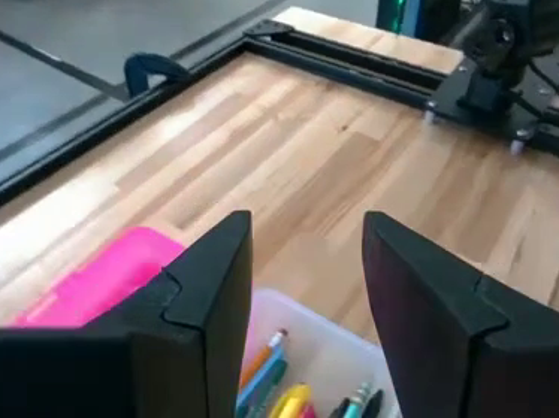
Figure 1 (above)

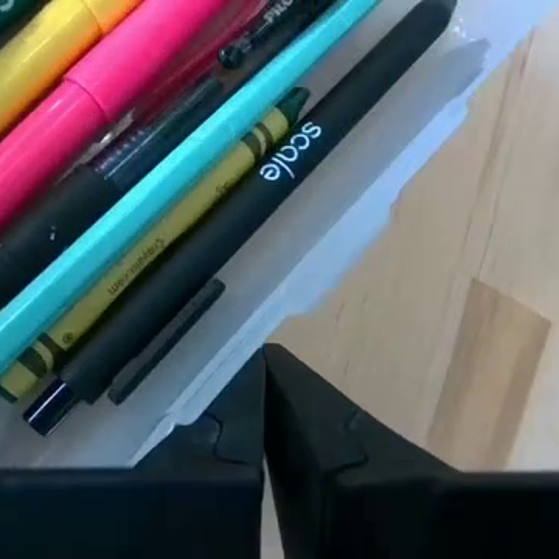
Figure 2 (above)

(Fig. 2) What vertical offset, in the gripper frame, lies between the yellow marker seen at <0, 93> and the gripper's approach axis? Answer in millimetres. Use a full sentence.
Viewed through the wrist-mounted camera, the yellow marker seen at <0, 93> is displaced vertically from the gripper's boresight by 57 mm up.
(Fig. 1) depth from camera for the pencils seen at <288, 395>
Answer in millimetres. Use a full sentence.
The distance from the camera to the pencils seen at <288, 395> comes out to 351 mm.
